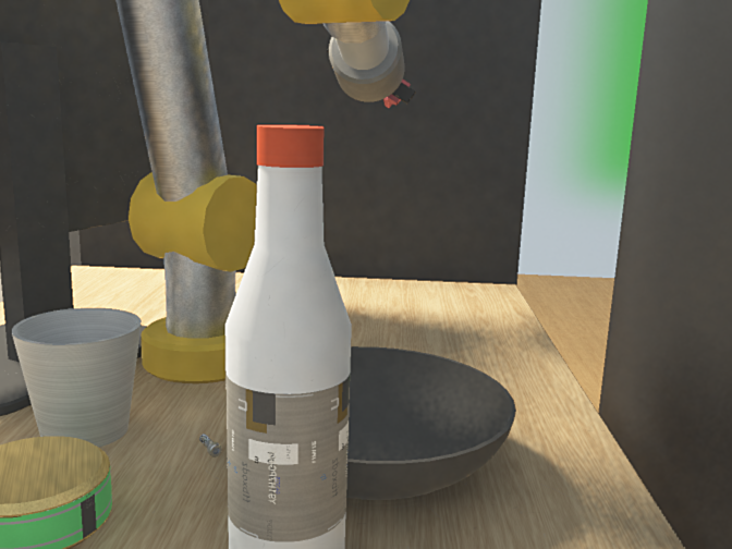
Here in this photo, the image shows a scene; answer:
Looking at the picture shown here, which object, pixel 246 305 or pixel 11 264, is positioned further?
pixel 11 264

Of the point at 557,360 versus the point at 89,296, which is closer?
the point at 557,360

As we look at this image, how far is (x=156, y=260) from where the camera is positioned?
1066mm

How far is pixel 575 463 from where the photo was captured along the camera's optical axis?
0.504 m

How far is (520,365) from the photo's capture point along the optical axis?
68.9 centimetres

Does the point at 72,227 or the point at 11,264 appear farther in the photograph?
the point at 72,227

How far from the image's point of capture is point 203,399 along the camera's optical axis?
1.923 ft

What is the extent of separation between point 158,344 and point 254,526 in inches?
12.22

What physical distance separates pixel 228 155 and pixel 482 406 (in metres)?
0.640

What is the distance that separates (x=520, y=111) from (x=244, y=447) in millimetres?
778

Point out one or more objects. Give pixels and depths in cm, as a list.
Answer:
- can (31, 495): 37.5 cm
- cup (80, 373): 47.2 cm
- bottle (288, 362): 31.4 cm

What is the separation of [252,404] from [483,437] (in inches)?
8.61

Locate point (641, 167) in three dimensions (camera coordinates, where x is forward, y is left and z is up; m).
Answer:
(0.912, -0.349, 0.136)

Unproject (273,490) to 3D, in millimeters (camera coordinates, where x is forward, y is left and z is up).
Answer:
(329, 43, -100)

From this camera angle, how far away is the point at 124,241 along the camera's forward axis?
106.1 cm

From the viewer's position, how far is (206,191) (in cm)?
58.5

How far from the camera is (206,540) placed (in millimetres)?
400

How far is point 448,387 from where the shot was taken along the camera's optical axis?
0.546 metres
